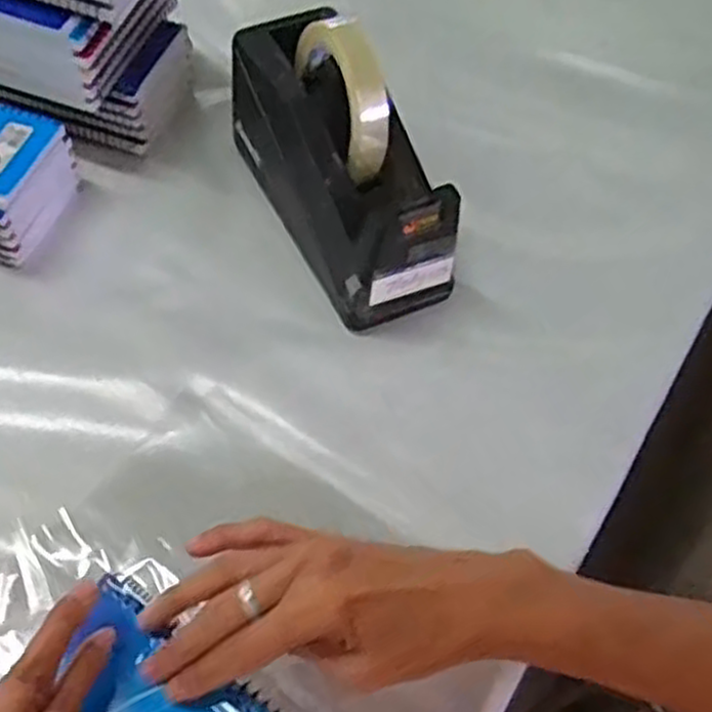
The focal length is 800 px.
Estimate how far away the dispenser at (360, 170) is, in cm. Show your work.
Endpoints: (255, 24), (425, 307)
Actual size ≈ 21.5 cm
Size in pixels = √((425 - 255)² + (307 - 24)²) = 330 px
Distance = focal length · actual size / size in pixels = 800 · 21.5 / 330 = 52.1 cm
